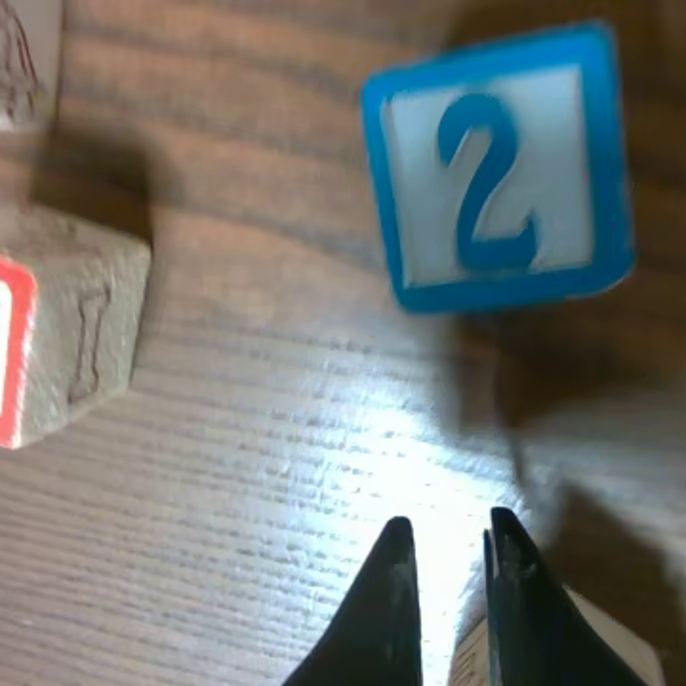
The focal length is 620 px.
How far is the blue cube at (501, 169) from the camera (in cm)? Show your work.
Physical size ≈ 3.0 cm
Edge pixels: (483, 45), (522, 304)
Size in pixels = √((522 − 483)² + (304 − 45)²) = 262 px
Depth = focal length × physical size / size in pixels = 620 × 3.0 / 262 = 7.1 cm
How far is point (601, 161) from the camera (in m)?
0.070
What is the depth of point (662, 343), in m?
0.105
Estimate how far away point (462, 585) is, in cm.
12.3
